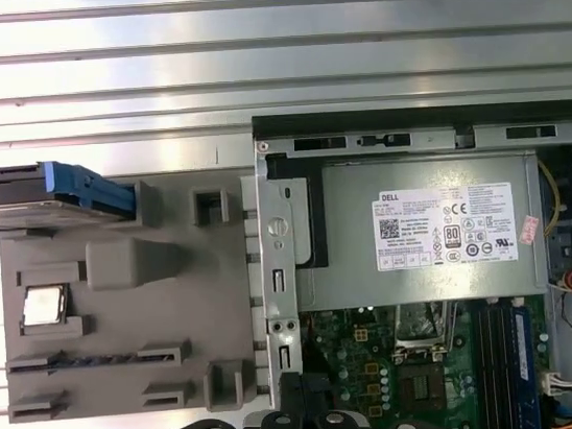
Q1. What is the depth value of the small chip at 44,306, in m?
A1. Approximately 0.346 meters.

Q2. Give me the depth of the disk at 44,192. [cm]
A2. Approximately 21.8 centimeters.

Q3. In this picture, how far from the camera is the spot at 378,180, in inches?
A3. Approximately 8.8 inches.

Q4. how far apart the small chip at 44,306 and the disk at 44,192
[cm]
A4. Approximately 17.6 centimeters.

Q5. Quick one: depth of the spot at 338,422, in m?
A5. Approximately 0.108 meters.

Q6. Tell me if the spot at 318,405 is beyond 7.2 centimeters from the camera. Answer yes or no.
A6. Yes.

